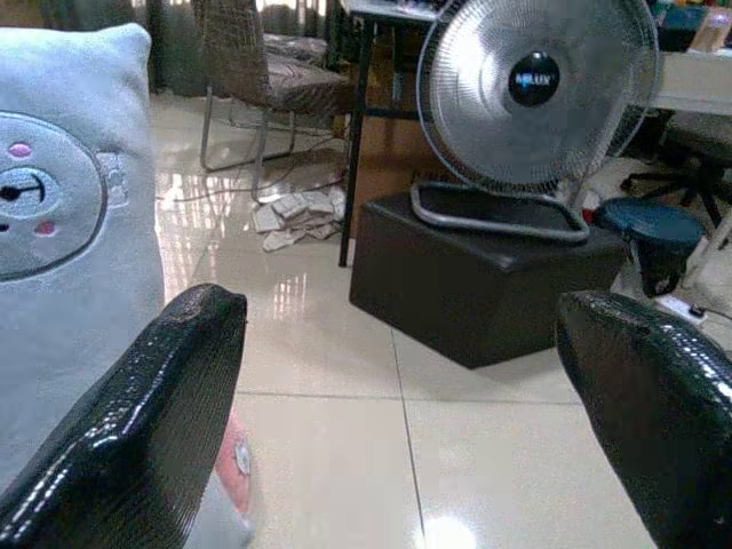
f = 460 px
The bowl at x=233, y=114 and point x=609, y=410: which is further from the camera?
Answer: There isn't a bowl in this view.
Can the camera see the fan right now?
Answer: Yes.
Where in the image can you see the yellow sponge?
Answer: I don't see a yellow sponge.
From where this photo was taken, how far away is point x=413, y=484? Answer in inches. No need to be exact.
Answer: 33 inches.
